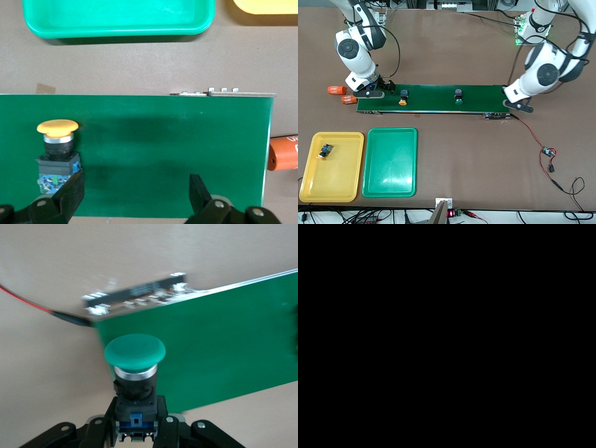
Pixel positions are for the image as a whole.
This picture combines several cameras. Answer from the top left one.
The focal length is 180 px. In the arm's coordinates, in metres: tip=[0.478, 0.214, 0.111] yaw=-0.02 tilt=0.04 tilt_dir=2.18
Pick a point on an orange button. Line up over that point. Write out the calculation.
Orange button: pixel (56, 149)
Spot straight below the gripper: (141, 160)
Gap right in the picture ≈ -0.086 m
Gap up in the picture ≈ 0.020 m
Picture right, in the arm's axes = (cos(yaw), sin(yaw)) = (cos(-0.02), sin(-0.02)) = (1.000, -0.020)
Picture up, in the arm's axes = (-sin(yaw), cos(yaw)) = (0.020, 1.000)
Move = gap right * picture right + gap up * picture up = -0.086 * (1.000, -0.020) + 0.020 * (0.020, 1.000) = (-0.086, 0.022) m
New position = tip + move = (0.478, 0.214) + (-0.086, 0.022) = (0.392, 0.236) m
Length of the move = sqrt((-0.086)^2 + 0.022^2) = 0.089 m
Lined up already (within 0.02 m)? 0.089 >= 0.02, so no
